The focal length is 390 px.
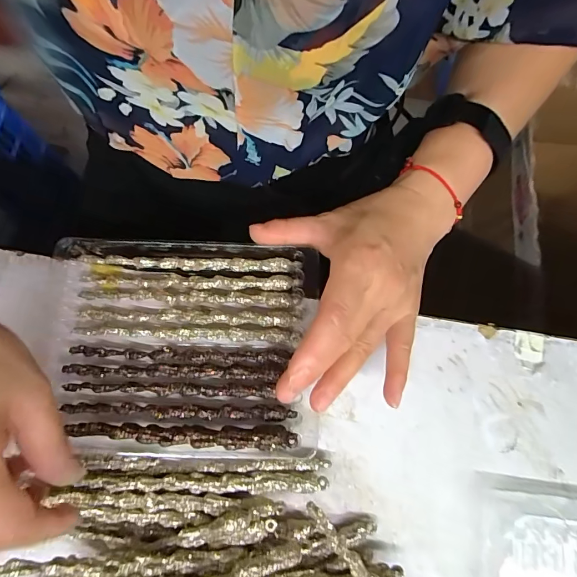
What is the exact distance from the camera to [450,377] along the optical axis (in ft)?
0.896

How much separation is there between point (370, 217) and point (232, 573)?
0.225 metres

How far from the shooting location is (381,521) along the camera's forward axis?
0.253m

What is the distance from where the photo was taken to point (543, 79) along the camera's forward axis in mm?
302

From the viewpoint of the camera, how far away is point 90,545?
248 millimetres

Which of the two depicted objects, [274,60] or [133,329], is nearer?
[274,60]

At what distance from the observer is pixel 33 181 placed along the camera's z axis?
100.5cm

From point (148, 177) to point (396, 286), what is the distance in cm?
30.6

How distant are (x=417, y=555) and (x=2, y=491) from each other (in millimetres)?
236

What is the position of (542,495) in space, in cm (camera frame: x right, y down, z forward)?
(16.6, 13.6, 25.5)

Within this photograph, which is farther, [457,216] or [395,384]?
[457,216]

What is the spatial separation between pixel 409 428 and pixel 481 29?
0.302 m

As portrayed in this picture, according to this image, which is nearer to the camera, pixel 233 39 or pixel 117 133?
pixel 233 39

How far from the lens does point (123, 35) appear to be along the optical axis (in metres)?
0.198

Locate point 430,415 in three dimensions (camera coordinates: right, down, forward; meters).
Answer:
(0.098, 0.088, 0.269)

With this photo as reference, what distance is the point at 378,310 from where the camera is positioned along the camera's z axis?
0.247 m

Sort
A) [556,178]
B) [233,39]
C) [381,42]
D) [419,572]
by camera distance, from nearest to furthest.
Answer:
[233,39]
[381,42]
[419,572]
[556,178]

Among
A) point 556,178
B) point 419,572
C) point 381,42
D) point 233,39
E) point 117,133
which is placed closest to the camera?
point 233,39

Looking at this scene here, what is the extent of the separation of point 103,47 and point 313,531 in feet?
0.999

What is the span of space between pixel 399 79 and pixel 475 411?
0.227m

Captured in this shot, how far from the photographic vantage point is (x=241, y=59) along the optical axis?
7.94 inches

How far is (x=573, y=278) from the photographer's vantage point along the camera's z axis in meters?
0.700

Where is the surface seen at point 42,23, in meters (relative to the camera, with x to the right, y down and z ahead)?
(-0.129, -0.139, 0.204)
